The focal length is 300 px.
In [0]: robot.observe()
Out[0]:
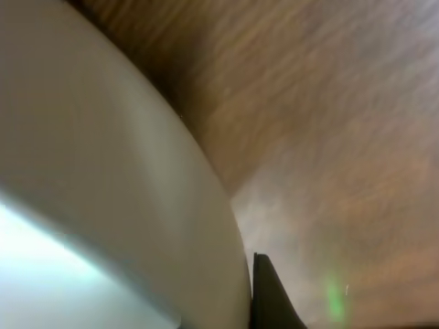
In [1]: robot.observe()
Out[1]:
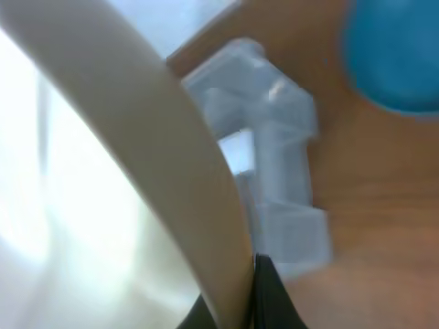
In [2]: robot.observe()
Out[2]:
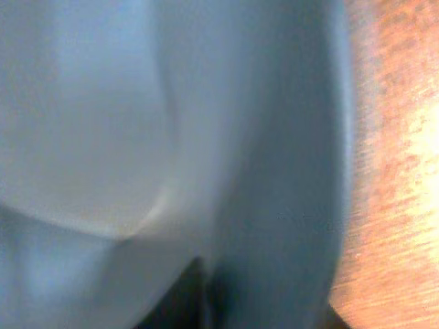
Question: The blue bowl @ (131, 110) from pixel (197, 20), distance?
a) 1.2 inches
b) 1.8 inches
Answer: a

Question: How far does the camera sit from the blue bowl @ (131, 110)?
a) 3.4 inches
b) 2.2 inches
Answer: a

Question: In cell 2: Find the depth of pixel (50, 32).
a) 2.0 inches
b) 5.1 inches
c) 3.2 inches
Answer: c

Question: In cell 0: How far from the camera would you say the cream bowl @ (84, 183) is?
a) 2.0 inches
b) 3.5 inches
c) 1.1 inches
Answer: a

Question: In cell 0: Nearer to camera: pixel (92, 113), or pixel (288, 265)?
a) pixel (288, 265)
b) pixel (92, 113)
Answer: b

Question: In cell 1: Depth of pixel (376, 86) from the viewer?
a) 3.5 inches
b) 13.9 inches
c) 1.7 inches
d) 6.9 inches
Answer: b

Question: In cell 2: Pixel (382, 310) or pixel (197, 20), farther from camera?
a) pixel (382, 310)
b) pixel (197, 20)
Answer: a

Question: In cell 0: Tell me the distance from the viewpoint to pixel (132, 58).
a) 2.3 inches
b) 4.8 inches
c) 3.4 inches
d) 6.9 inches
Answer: c

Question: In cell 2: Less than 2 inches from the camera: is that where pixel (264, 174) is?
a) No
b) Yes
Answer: a

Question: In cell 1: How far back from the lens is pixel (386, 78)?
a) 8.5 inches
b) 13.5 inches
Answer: b

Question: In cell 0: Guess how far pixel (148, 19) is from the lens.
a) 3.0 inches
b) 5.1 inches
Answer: a

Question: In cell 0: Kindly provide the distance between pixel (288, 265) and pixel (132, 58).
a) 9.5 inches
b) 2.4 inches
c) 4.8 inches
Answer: c

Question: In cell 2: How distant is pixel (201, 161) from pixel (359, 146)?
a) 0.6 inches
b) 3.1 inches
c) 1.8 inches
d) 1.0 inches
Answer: c

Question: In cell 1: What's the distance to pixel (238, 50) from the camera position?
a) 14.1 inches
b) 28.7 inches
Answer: a

